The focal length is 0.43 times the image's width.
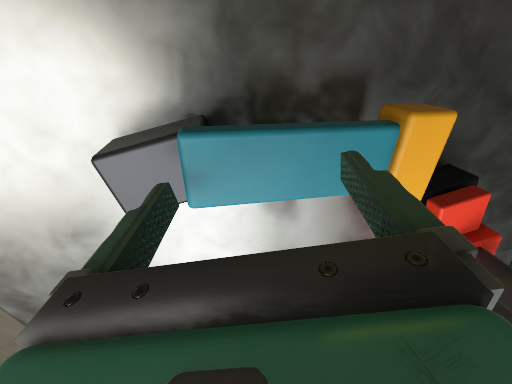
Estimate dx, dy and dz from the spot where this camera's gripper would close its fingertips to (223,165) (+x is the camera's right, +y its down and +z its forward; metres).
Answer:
(-0.023, -0.013, 0.021)

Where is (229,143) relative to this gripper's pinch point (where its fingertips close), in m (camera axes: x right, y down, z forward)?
(-0.018, -0.028, 0.014)

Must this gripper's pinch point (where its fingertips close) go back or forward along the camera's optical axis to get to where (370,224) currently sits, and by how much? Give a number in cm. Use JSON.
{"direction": "back", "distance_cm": 4.3}

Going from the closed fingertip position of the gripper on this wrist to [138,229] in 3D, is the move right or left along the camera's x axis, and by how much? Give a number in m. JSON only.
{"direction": "left", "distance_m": 0.057}

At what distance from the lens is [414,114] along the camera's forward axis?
175 millimetres

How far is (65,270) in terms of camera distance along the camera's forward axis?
0.294m

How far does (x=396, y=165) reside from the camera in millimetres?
195

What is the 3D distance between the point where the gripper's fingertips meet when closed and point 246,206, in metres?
0.146

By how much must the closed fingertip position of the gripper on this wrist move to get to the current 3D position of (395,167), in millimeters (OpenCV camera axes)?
(120, -13, 44)

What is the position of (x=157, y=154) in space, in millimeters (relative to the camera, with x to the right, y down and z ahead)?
(-80, -31, 189)

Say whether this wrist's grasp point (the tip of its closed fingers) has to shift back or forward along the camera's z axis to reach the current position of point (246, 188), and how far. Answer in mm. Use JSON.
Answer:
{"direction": "forward", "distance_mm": 34}

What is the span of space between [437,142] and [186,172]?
203 millimetres

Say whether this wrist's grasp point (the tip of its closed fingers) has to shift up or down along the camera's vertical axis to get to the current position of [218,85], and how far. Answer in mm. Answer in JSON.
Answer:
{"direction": "up", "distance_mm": 95}

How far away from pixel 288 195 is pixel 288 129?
56 millimetres

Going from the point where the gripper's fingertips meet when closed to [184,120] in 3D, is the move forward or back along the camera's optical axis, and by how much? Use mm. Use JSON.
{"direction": "forward", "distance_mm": 67}

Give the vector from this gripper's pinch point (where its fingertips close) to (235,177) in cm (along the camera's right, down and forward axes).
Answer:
(-1.5, -0.4, 2.8)

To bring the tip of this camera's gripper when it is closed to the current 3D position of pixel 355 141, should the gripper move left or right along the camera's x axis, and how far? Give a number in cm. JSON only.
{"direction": "right", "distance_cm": 8.0}

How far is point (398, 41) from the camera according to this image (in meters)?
0.231

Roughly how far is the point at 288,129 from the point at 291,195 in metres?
0.057

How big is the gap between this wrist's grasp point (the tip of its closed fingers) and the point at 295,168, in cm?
4.8
